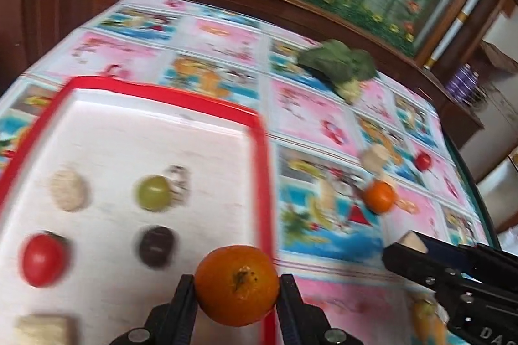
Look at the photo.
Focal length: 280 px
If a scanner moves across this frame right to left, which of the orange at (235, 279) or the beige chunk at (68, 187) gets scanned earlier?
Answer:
the orange
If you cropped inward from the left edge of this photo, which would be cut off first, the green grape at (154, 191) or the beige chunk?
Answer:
the beige chunk
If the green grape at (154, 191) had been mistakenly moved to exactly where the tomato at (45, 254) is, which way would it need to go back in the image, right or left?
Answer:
right
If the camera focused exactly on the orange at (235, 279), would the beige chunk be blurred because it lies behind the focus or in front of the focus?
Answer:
behind the focus
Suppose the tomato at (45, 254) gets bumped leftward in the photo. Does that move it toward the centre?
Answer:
no
